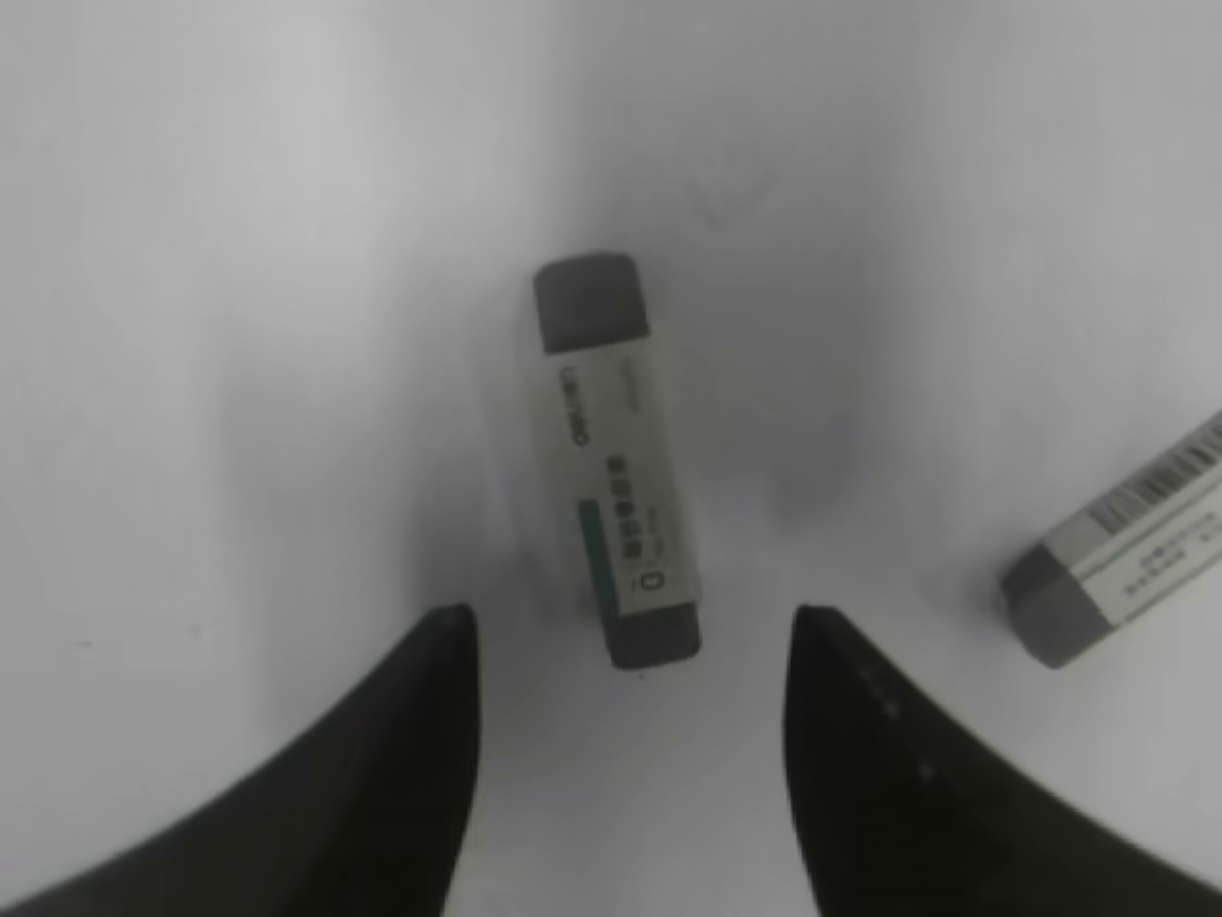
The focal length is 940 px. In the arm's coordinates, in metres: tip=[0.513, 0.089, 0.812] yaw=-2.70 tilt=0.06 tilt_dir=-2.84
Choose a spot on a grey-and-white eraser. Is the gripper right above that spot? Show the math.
Grey-and-white eraser: at (615, 461)
Where the gripper would land: (616, 568)
Gap right in the picture ≈ 0.000 m
Gap up in the picture ≈ 0.018 m
Picture right, in the arm's axes = (cos(yaw), sin(yaw)) = (cos(-2.70), sin(-2.70)) = (-0.904, -0.427)
Picture up, in the arm's axes = (-sin(yaw), cos(yaw)) = (0.427, -0.904)
Move = gap right * picture right + gap up * picture up = 0.000 * (-0.904, -0.427) + 0.018 * (0.427, -0.904) = (0.008, -0.016) m
Goal = tip + move = (0.513, 0.089) + (0.008, -0.016) = (0.521, 0.073) m
Distance to move = sqrt(0.008^2 + (-0.016)^2) = 0.018 m
Lined up (within 0.02 m)? 0.018 < 0.02, so yes
